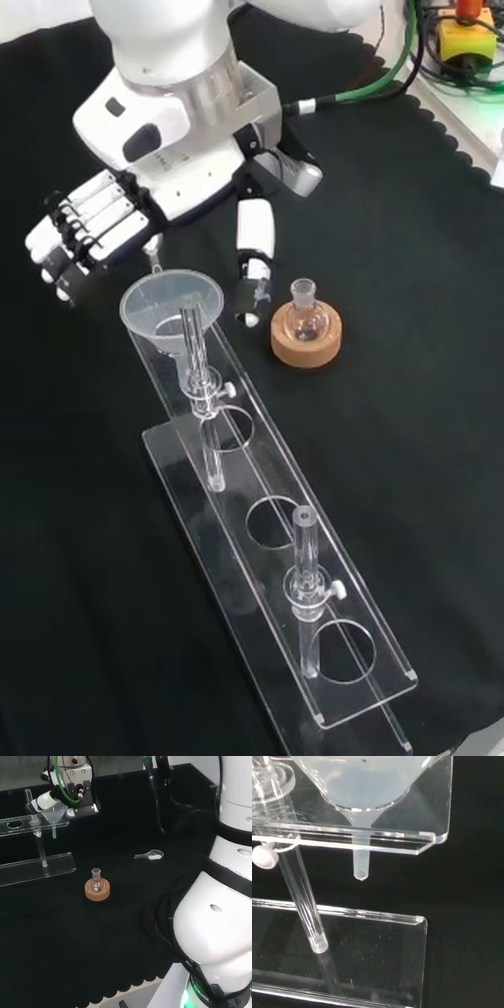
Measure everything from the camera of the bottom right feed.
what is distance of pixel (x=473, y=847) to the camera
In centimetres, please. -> 40
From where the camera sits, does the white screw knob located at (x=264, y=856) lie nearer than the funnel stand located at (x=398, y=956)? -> yes
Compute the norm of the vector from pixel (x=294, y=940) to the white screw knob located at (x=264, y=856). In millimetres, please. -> 160
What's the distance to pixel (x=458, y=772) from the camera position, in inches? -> 20
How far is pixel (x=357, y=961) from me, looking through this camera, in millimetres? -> 298
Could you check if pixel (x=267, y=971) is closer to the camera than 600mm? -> yes
